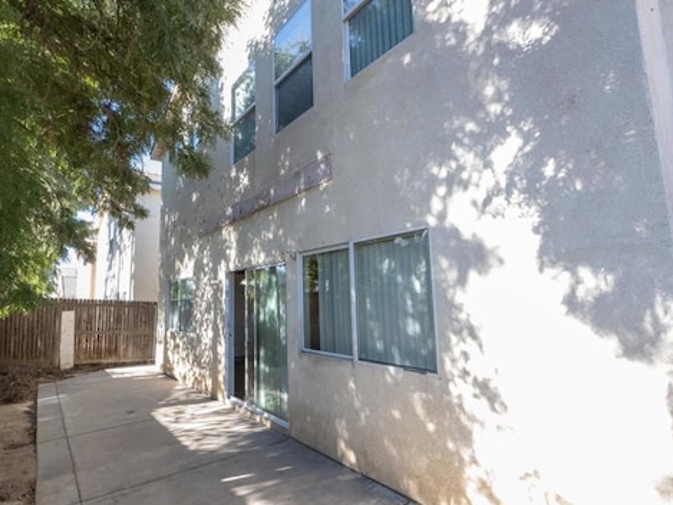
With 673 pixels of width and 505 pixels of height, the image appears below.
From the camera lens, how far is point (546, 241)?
301 cm

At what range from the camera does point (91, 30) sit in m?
4.50

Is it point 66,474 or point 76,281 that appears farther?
point 76,281

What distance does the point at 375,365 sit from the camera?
4.20m

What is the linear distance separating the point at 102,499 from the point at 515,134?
4748mm

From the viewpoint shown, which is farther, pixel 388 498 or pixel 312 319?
pixel 312 319

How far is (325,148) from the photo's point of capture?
5061 mm

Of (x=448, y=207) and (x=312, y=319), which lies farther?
(x=312, y=319)

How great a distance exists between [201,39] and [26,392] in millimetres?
8260

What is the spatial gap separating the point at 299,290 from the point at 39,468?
3.65 metres

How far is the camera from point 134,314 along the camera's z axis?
12.4 metres

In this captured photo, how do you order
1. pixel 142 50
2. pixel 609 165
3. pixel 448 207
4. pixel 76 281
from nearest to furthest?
pixel 609 165 < pixel 448 207 < pixel 142 50 < pixel 76 281

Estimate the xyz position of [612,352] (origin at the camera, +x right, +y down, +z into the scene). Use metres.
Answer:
(1.63, 0.60, 2.67)

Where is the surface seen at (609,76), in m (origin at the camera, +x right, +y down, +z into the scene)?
(1.65, -1.07, 2.80)

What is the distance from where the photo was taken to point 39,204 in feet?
16.1

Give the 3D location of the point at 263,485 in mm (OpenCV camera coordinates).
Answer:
(-730, 2316, 3978)

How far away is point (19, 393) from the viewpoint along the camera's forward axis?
25.9ft

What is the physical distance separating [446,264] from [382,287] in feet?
2.80

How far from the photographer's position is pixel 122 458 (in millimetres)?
4634

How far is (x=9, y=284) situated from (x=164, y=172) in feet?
19.8

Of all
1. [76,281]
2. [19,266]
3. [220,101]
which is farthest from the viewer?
[76,281]

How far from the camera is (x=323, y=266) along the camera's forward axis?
200 inches

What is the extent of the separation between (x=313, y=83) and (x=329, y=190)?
1.51 meters
